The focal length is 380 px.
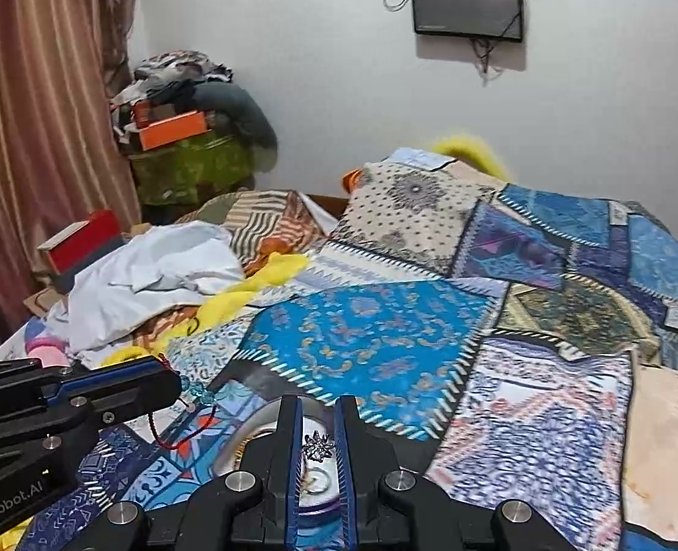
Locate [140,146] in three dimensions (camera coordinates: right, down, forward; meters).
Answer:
(-0.861, -0.595, 1.444)

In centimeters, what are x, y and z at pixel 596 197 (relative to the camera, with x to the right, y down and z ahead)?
(100.7, -32.9, 120.5)

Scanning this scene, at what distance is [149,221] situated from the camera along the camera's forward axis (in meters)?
1.76

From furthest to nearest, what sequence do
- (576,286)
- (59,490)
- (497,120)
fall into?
(497,120)
(576,286)
(59,490)

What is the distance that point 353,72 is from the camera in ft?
4.65

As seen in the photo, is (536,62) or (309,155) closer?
(536,62)

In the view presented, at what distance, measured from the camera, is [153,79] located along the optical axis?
1.43m

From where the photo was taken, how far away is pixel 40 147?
49.71 inches

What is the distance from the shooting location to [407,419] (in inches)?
11.90

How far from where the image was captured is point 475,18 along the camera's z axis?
3.382 feet

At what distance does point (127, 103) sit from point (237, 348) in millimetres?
1701

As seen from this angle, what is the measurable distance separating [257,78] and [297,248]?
1.07 metres

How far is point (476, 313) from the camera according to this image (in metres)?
0.44

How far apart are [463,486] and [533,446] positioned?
60mm

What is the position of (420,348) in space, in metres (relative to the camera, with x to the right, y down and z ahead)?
(0.081, 0.070, 0.360)

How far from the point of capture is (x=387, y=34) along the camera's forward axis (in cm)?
126.6

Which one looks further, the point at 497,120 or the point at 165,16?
the point at 165,16

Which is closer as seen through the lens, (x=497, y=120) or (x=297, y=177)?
(x=497, y=120)

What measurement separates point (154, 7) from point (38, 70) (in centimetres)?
78.1

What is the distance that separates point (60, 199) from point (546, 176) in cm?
209.6

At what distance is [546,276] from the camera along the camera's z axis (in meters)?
0.48

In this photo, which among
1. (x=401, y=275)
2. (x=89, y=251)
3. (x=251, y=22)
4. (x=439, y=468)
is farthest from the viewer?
(x=251, y=22)

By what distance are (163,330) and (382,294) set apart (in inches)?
18.02
